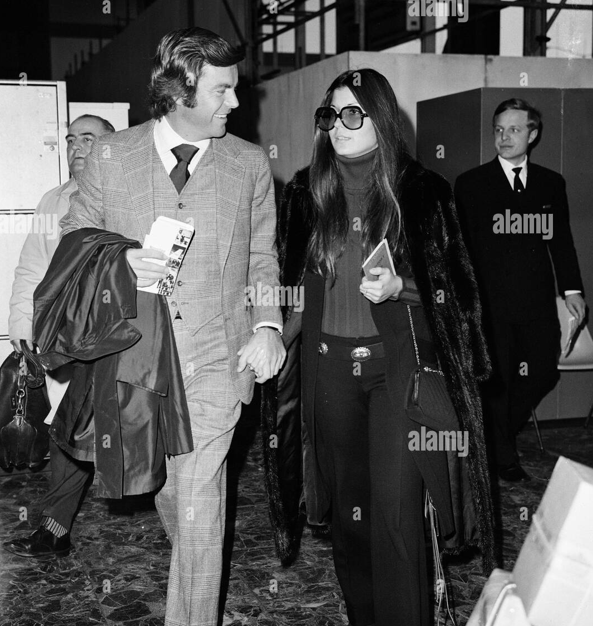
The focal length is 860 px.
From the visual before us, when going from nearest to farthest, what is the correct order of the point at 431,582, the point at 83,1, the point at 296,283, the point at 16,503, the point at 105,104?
the point at 296,283 → the point at 431,582 → the point at 16,503 → the point at 105,104 → the point at 83,1

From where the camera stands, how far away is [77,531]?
4300 millimetres

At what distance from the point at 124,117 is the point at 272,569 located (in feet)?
10.9

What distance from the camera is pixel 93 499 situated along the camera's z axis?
191 inches

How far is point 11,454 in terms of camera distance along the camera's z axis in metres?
4.43

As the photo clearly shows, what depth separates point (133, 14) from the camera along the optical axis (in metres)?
14.2

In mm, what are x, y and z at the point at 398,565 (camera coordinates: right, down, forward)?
(304, 754, 2584)

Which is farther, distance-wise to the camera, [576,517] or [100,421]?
[100,421]

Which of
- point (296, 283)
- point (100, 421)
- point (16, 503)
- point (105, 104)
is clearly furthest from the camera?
point (105, 104)

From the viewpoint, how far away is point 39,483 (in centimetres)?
518

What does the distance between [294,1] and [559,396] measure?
16.9 ft

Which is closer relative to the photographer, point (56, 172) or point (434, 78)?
point (56, 172)

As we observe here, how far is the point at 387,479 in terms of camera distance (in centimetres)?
263

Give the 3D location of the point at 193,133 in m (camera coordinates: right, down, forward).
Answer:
(-0.30, -0.53, 2.56)

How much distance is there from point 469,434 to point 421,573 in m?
0.45

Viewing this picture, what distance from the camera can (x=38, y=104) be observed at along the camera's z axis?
17.2 ft

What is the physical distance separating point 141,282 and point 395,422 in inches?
34.3

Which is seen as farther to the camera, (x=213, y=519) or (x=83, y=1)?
(x=83, y=1)

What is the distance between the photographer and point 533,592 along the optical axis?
5.56ft

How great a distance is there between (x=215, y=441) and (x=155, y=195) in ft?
2.46

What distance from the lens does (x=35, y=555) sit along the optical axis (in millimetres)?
3969

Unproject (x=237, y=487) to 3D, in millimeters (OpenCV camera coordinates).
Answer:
(-348, 1021, 5048)

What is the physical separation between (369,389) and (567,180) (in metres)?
4.02
